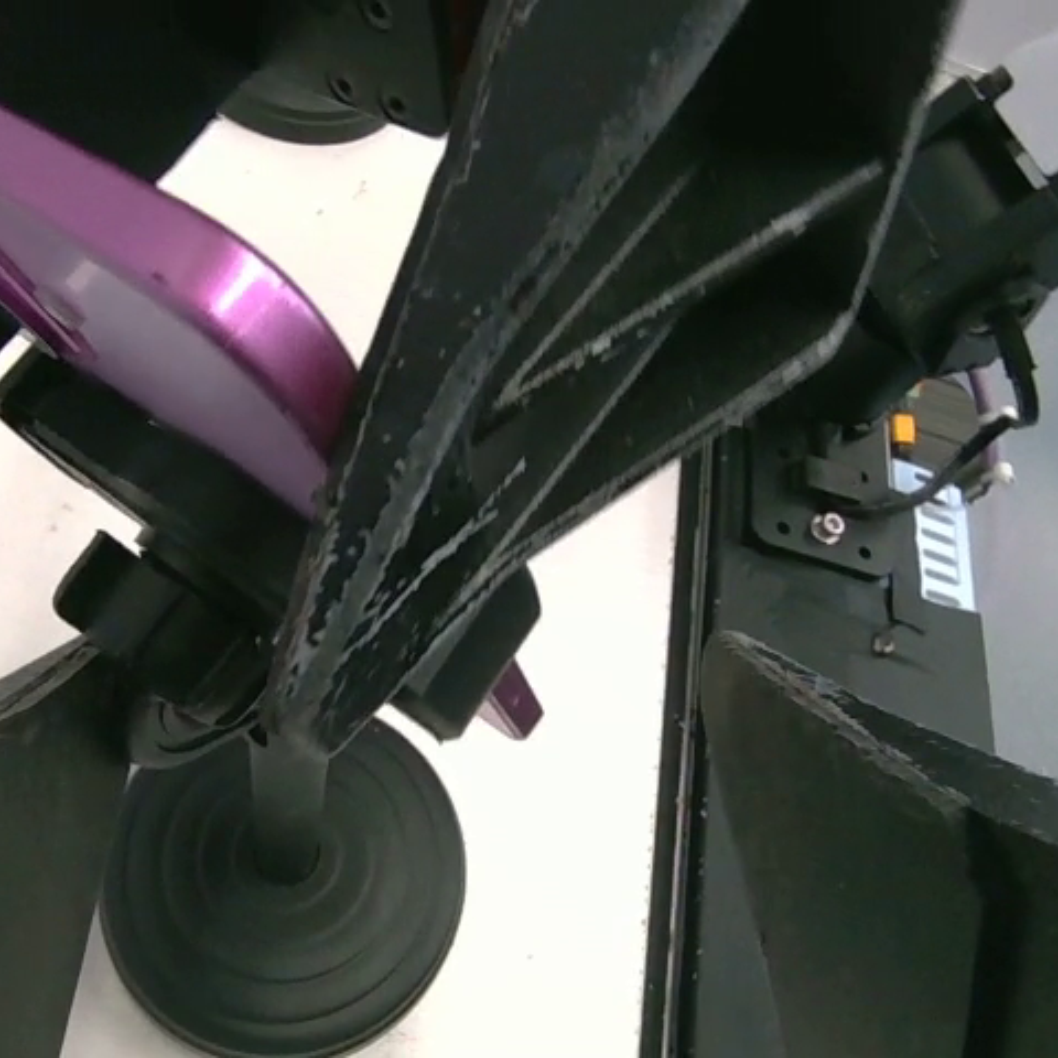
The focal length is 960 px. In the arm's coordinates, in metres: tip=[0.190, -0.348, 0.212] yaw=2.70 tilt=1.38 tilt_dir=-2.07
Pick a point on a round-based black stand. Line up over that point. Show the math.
Round-based black stand: at (272, 968)
Where the gripper would land: (423, 658)
Offset right in the image ≈ -0.003 m
Offset up in the image ≈ -0.031 m
Image right, in the arm's axes = (cos(yaw), sin(yaw)) = (cos(2.70), sin(2.70)) = (-0.904, 0.427)
Image up, in the arm's axes = (-sin(yaw), cos(yaw)) = (-0.427, -0.904)
Move = offset right · image right + offset up · image up = -0.003 · (-0.904, 0.427) + (-0.031) · (-0.427, -0.904) = (0.016, 0.027) m
Goal = tip + move = (0.190, -0.348) + (0.016, 0.027) = (0.206, -0.321) m
Length of the move = √(0.016² + 0.027²) = 0.031 m
Lined up before moving (within 0.02 m)? 0.031 ≥ 0.02, so no
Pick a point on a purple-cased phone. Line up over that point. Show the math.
Purple-cased phone: at (128, 281)
Where the gripper would land: (423, 658)
Offset right in the image ≈ -0.043 m
Offset up in the image ≈ 0.000 m
Image right, in the arm's axes = (cos(yaw), sin(yaw)) = (cos(2.70), sin(2.70)) = (-0.904, 0.427)
Image up, in the arm's axes = (-sin(yaw), cos(yaw)) = (-0.427, -0.904)
Move = offset right · image right + offset up · image up = -0.043 · (-0.904, 0.427) + 0.000 · (-0.427, -0.904) = (0.039, -0.018) m
Goal = tip + move = (0.190, -0.348) + (0.039, -0.018) = (0.229, -0.366) m
Length of the move = √(0.039² + (-0.018)²) = 0.043 m
Lined up before moving (within 0.02 m)? 0.043 ≥ 0.02, so no
